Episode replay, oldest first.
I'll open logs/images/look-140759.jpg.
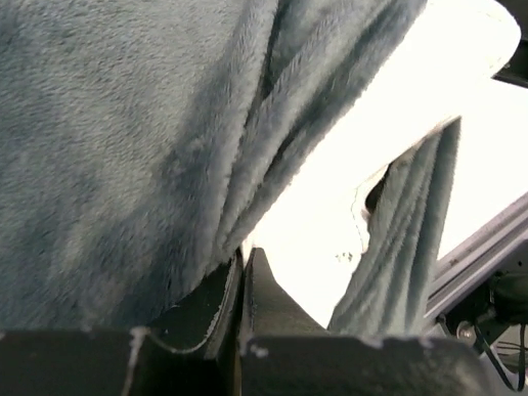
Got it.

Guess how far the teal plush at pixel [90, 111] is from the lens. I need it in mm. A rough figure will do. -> 135
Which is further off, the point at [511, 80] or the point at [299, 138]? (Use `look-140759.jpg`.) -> point at [511, 80]
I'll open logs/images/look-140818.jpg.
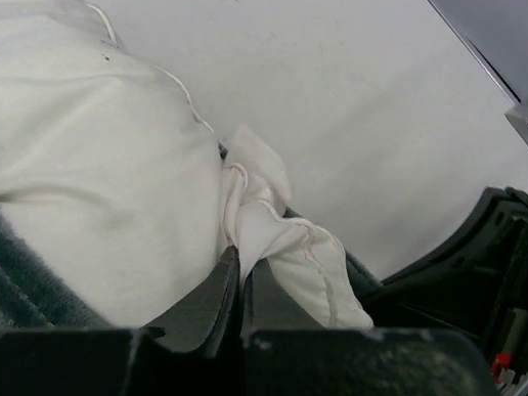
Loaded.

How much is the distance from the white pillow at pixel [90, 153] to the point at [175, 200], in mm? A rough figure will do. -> 42
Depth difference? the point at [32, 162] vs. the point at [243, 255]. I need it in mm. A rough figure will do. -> 38
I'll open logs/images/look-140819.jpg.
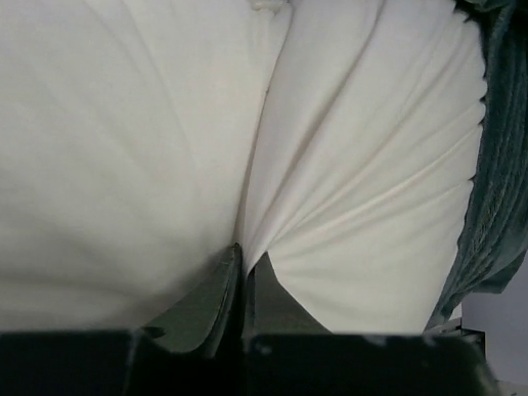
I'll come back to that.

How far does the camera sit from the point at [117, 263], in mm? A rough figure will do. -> 143
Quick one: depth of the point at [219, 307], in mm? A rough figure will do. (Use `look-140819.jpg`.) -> 89
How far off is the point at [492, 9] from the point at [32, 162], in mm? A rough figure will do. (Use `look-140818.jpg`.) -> 637
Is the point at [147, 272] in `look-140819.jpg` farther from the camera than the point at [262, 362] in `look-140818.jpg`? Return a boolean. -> True
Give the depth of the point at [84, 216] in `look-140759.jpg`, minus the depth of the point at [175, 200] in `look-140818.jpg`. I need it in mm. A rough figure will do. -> -39
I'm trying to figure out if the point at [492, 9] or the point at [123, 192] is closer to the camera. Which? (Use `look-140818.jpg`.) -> point at [123, 192]
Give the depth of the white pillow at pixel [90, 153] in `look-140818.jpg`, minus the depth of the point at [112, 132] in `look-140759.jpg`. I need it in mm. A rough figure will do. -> 33
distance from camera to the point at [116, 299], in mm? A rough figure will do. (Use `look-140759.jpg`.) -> 130
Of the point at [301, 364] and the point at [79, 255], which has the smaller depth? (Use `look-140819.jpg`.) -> point at [301, 364]
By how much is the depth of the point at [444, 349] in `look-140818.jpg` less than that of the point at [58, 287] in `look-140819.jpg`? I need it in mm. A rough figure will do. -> 106
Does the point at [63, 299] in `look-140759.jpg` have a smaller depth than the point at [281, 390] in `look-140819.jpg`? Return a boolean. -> False
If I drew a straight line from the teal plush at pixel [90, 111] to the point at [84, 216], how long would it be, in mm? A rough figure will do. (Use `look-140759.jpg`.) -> 35
